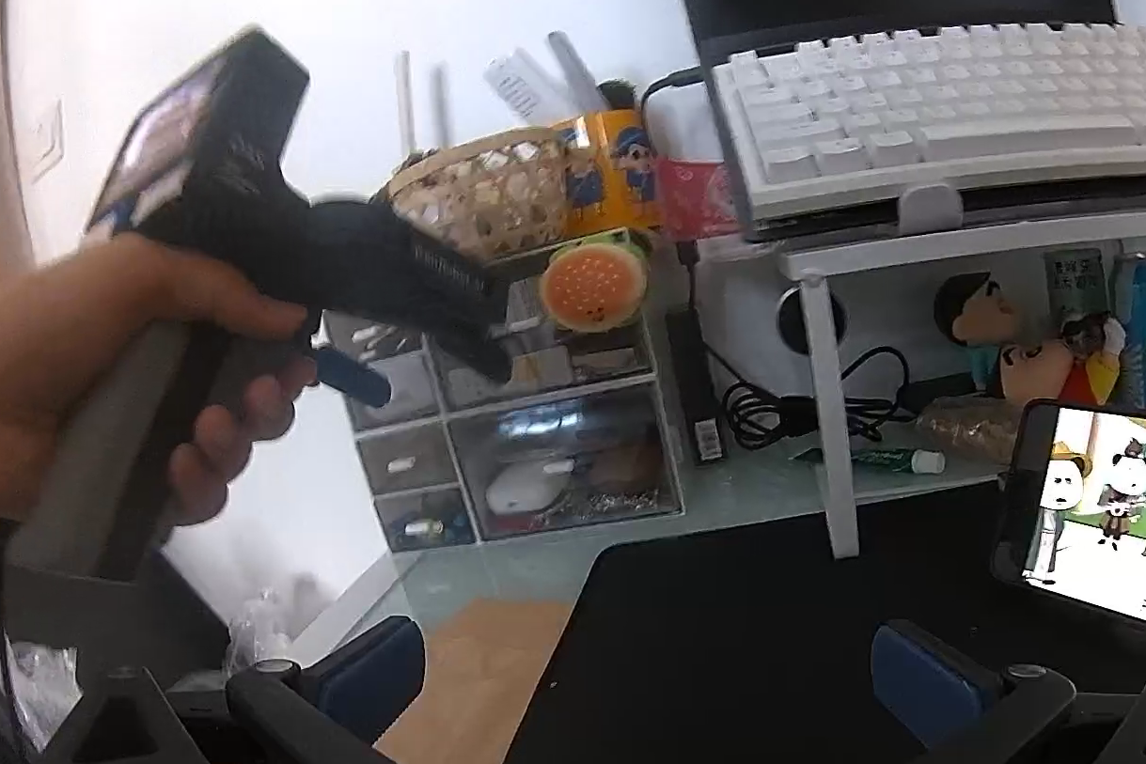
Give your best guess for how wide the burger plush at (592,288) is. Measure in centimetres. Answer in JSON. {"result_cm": 6.3}
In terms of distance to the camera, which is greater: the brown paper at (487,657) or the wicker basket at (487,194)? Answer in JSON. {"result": "wicker basket"}
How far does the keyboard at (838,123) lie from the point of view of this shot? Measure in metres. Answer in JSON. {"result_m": 0.285}
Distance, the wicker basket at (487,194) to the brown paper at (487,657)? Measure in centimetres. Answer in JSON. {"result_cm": 25.8}
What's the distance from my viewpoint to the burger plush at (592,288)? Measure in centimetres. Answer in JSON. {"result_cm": 38.3}
